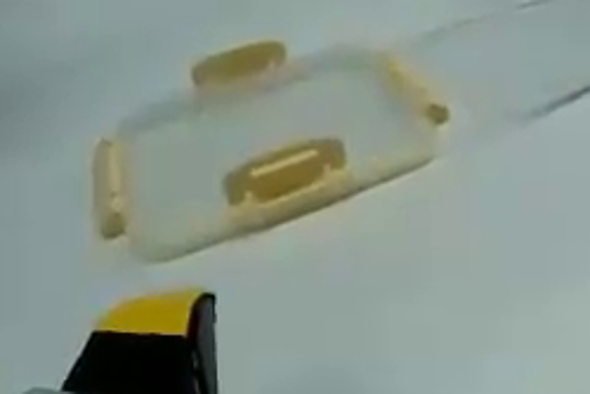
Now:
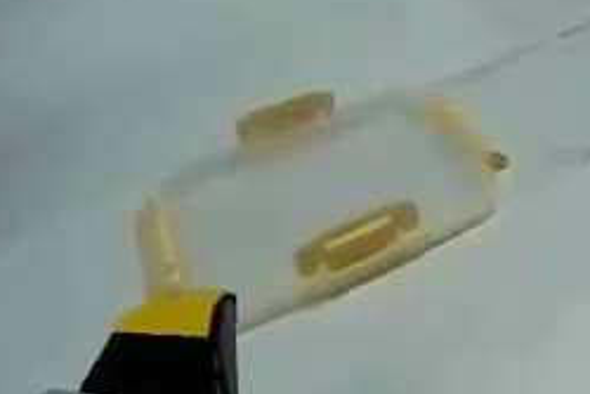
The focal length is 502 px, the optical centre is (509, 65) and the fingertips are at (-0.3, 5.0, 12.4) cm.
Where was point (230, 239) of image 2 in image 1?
[172, 171]
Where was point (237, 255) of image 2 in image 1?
[178, 188]
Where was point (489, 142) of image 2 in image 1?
[431, 96]
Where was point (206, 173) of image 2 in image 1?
[162, 117]
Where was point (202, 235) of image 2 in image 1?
[147, 168]
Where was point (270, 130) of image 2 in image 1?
[224, 77]
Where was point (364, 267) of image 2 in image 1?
[294, 201]
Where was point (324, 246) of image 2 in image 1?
[250, 174]
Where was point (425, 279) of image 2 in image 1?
[357, 217]
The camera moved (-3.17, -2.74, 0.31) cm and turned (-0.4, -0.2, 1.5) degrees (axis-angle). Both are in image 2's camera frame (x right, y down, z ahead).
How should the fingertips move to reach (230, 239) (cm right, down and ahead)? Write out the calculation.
In image 1: (172, 171)
Lens distortion: too large to triangulate
Estimated depth ≈ 21.5 cm
Right of the camera ≈ -14.2 cm
Down from the camera ≈ 8.8 cm
Offset = (right, down, depth) - fingertips = (-14.2, 8.8, 21.5) - (-0.3, 5.0, 12.4) = (-13.9, 3.8, 9.1) cm
Between the fingers? no
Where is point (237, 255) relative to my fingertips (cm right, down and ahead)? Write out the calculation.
In image 1: (178, 188)
Lens distortion: too large to triangulate
Estimated depth ≈ 20.8 cm
Right of the camera ≈ -13.4 cm
Down from the camera ≈ 9.4 cm
Offset = (right, down, depth) - fingertips = (-13.4, 9.4, 20.8) - (-0.3, 5.0, 12.4) = (-13.1, 4.4, 8.4) cm
Between the fingers? no
